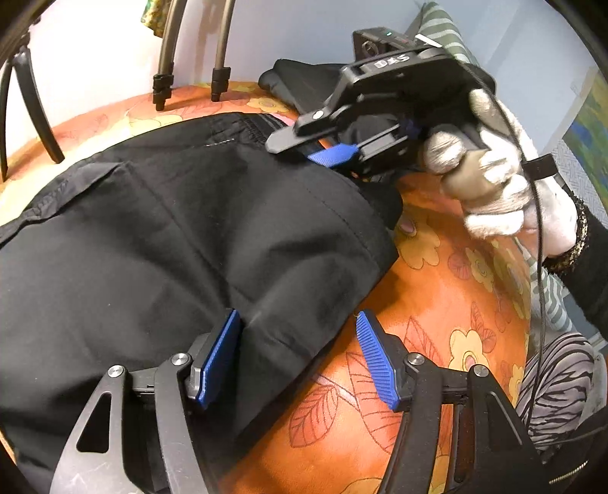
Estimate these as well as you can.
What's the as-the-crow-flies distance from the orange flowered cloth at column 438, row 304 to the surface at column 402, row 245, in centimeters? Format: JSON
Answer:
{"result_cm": 6.6}
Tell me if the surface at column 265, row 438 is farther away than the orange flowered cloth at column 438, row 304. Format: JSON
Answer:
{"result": false}
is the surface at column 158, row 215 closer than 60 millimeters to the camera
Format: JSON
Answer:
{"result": false}
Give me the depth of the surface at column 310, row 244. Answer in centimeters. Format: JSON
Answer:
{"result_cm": 13.9}
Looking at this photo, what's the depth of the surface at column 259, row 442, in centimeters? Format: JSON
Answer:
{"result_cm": 8.8}
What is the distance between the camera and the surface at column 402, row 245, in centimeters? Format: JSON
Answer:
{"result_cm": 21.1}
